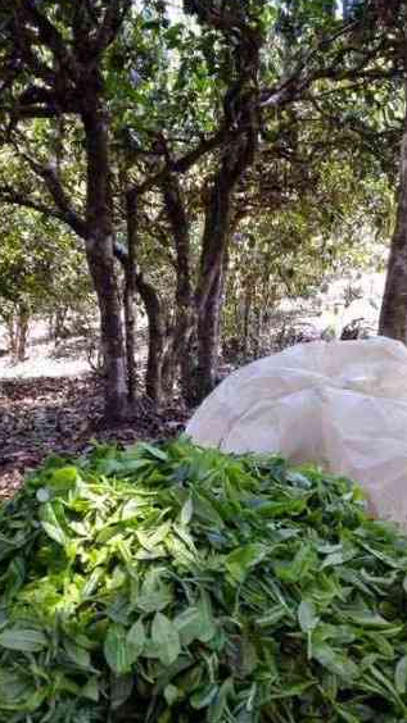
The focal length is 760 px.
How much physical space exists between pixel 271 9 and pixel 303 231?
336 centimetres

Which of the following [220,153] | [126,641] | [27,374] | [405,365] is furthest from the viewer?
[27,374]

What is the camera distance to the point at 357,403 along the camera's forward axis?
2.09 m

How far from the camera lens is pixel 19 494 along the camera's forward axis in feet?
5.25

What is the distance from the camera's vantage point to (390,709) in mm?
1154

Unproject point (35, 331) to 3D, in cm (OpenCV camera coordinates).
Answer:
(-420, -75, 1897)

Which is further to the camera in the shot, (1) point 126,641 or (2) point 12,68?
(2) point 12,68

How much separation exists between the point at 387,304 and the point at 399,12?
190cm

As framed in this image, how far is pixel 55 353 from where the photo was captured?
13218 millimetres

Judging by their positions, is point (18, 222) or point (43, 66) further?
point (18, 222)

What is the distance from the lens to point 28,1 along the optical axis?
139 inches

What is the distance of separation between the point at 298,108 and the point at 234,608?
5217 mm

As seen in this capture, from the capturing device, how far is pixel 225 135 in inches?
182

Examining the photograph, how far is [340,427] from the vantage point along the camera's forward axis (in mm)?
2043

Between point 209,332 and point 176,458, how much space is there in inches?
158

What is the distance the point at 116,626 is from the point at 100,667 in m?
0.07

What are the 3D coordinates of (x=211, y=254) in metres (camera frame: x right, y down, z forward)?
(0.05, -0.72, 5.11)

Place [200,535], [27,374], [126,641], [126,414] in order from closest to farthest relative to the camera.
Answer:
[126,641] < [200,535] < [126,414] < [27,374]

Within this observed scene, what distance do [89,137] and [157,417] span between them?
162 cm

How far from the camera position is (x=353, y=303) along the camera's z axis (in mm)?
13512

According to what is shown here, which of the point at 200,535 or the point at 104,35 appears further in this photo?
the point at 104,35

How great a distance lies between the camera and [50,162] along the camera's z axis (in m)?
5.49

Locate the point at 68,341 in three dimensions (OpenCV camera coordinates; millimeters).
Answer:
(-2668, -394, 15030)
